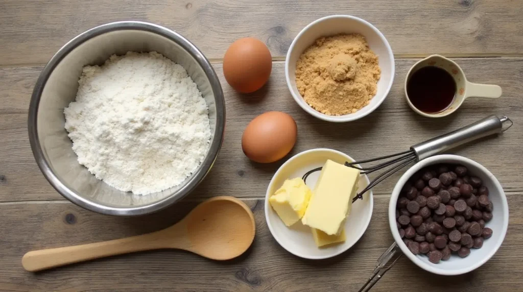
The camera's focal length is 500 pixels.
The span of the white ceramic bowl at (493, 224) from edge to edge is 12.1 cm.
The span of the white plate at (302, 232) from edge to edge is 11.5 cm.
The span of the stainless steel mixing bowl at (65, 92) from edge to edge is 19.0 cm.
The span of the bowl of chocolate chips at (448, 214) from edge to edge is 12.3 cm.
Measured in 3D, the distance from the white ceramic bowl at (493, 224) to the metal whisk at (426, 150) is 10.1 cm.
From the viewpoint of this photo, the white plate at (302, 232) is 53.8 cm away.
